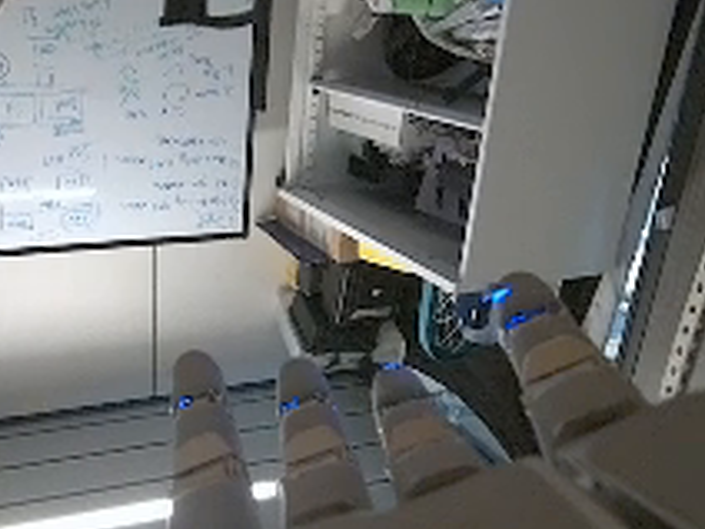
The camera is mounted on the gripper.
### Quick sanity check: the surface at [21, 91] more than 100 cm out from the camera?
yep

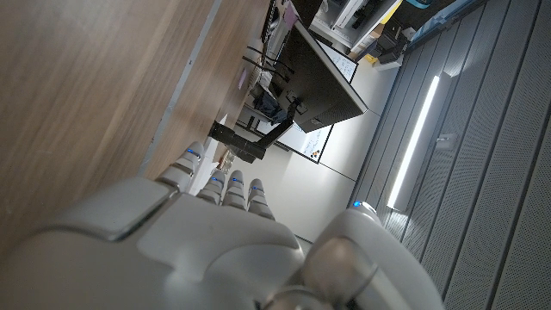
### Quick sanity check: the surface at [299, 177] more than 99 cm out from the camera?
yep

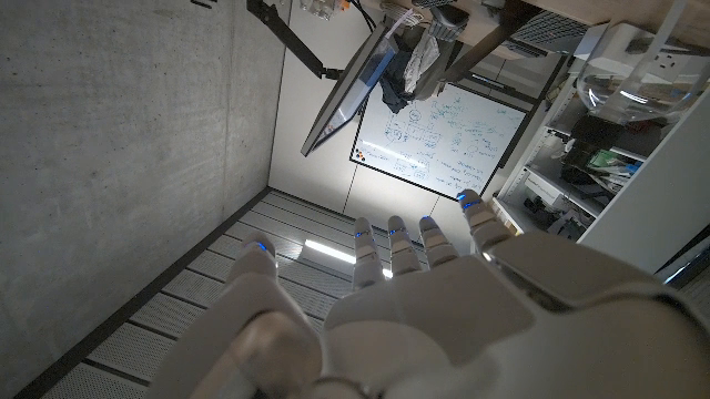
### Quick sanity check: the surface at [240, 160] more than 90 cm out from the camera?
yep

